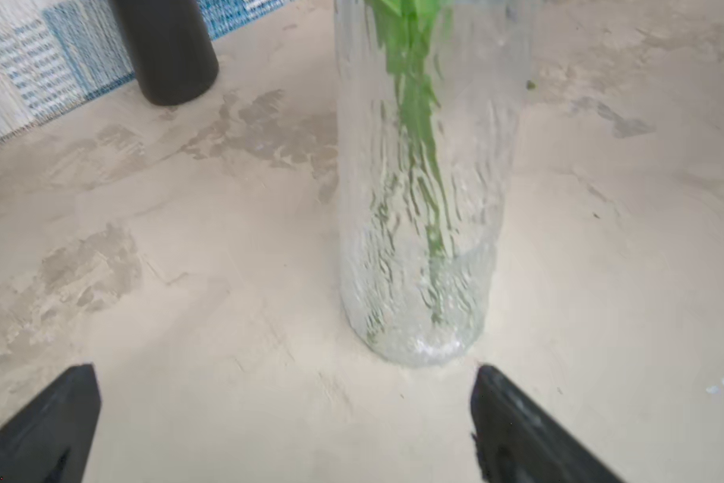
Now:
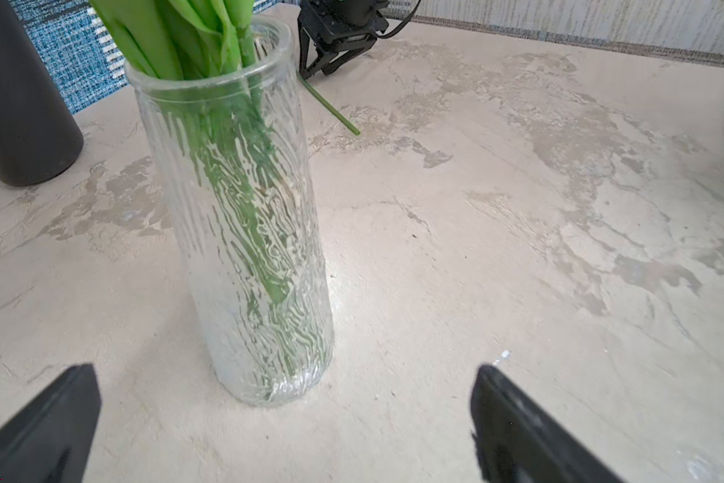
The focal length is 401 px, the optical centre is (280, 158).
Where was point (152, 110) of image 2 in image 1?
[354, 2]
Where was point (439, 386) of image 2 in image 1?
[624, 398]
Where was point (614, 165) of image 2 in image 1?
out of view
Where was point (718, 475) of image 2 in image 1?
out of view
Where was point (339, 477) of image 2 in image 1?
hidden
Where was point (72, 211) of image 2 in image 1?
[208, 134]
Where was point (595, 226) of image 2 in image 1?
out of view
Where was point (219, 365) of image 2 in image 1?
[358, 310]
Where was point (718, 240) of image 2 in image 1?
out of view
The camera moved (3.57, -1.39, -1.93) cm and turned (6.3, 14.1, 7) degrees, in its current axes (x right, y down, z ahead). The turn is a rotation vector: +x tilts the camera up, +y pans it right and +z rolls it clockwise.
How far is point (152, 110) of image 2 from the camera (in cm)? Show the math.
Same point in image 1: (354, 2)
Lens distortion: small, but non-square pixels can throw off triangulation
Estimated depth ≈ 14.5 cm
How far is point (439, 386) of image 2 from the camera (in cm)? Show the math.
Same point in image 1: (624, 398)
Lens distortion: small, but non-square pixels can throw off triangulation
Estimated depth ≈ 24.1 cm
